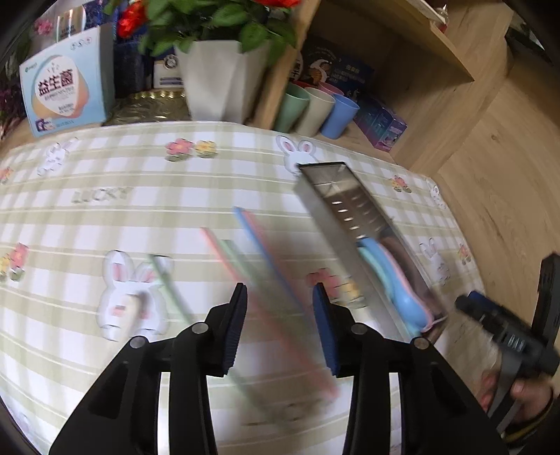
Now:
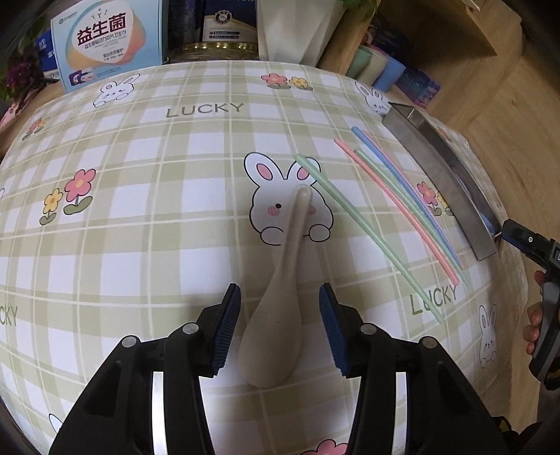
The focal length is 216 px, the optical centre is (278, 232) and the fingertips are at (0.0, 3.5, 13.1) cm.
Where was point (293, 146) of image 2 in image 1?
[149, 243]
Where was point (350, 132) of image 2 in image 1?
[231, 214]
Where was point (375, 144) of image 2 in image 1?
[254, 228]
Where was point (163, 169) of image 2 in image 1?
[57, 259]
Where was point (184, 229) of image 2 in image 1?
[61, 314]
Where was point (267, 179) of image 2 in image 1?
[116, 280]
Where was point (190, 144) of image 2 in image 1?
[76, 237]
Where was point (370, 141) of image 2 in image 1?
[249, 225]
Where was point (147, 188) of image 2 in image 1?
[48, 274]
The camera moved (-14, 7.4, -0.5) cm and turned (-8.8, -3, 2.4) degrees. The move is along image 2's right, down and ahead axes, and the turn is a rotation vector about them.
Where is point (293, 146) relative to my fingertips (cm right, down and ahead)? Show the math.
Same point in image 1: (149, 243)
Lens distortion: too large to triangulate
Depth ≈ 21.1 cm
Right of the camera ≈ 1.5 cm
Down from the camera ≈ -9.0 cm
Offset = (right, down, depth) − fingertips = (1.5, -9.0, 21.1) − (0.0, 3.5, 13.1) = (1.5, -12.5, 8.0) cm
Between the fingers? no
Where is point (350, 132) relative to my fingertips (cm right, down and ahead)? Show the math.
Same point in image 1: (231, 214)
Lens distortion: too large to triangulate
Depth ≈ 25.1 cm
Right of the camera ≈ 9.4 cm
Down from the camera ≈ -13.2 cm
Offset = (right, down, depth) − fingertips = (9.4, -13.2, 25.1) − (0.0, 3.5, 13.1) = (9.4, -16.7, 12.0) cm
Between the fingers? no
